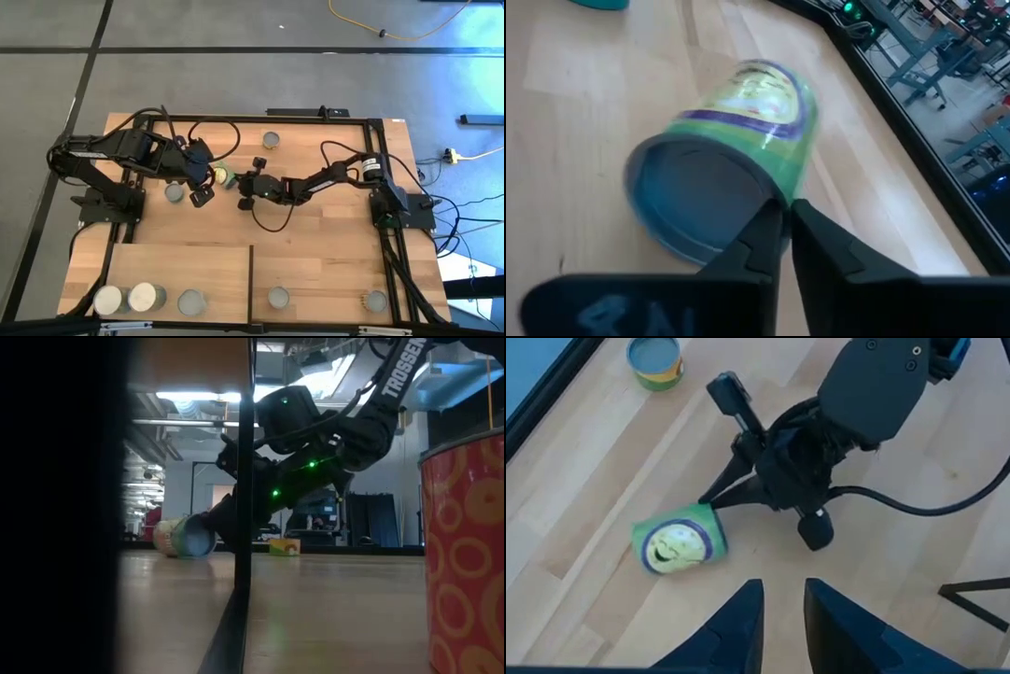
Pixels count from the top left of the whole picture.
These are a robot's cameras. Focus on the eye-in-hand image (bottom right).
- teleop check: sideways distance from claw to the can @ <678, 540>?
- 7.8 cm to the left, approximately.
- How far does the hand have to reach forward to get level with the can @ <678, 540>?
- 23.7 cm more.
